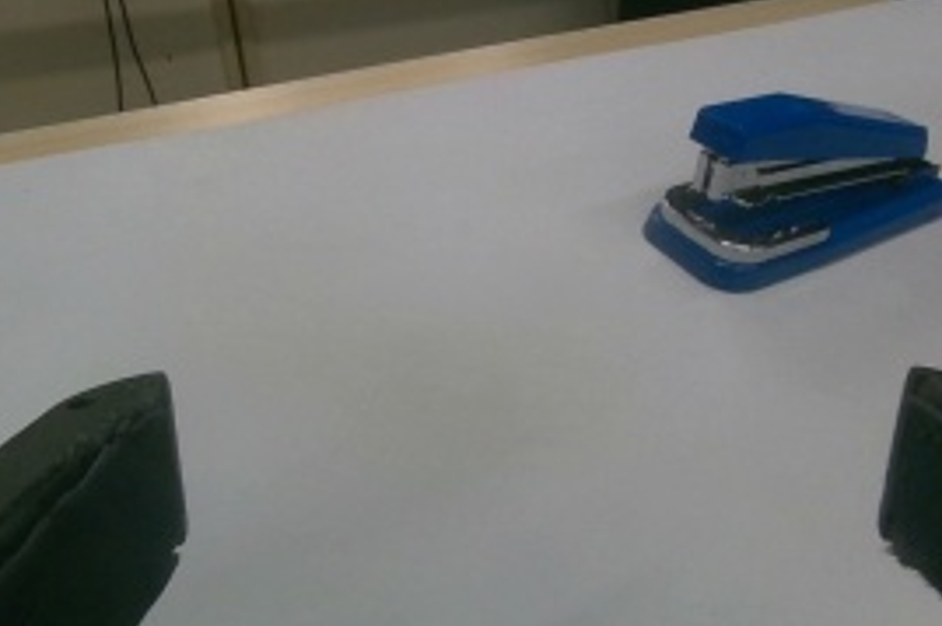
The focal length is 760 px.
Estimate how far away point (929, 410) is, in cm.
8.3
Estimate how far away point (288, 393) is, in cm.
24.0
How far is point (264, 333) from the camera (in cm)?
26.2
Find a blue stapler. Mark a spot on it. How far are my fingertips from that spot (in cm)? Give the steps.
Where the fingertips would meet: at (520, 404), depth ~ 11.4 cm
Blue stapler: at (817, 183), depth ~ 29.3 cm
Forward = object depth - fingertip depth = 29.3 - 11.4 = 17.9 cm
Right of the fingertips ~ 13.0 cm
Down from the fingertips ~ -7.4 cm
Straight-line distance = sqrt(forward**2 + right**2 + down**2) = sqrt(17.9**2 + 13.0**2 + (-7.4)**2) = 23.3 cm
